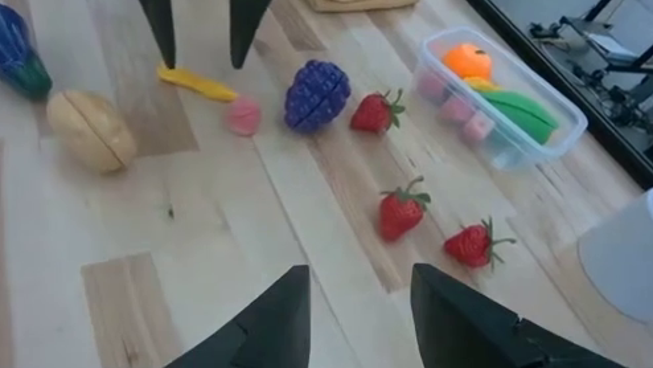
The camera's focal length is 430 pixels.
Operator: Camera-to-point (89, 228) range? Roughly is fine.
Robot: 25 cm
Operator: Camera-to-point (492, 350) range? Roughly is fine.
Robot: 6 cm
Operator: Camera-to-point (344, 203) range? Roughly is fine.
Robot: 34 cm
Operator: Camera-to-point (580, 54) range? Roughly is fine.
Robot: 308 cm
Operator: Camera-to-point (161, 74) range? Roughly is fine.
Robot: 35 cm
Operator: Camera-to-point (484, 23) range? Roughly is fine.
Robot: 66 cm
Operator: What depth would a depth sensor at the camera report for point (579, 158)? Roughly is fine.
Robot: 51 cm
